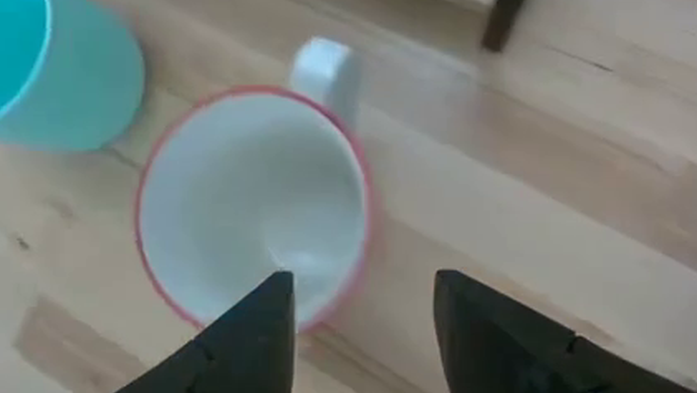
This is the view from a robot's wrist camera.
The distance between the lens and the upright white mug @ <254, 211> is 19.4 centimetres.
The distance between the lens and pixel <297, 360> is 27.7 centimetres.
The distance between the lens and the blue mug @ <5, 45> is 26.7 centimetres.
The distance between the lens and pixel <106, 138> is 28.7 centimetres.
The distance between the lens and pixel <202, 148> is 18.7 centimetres.
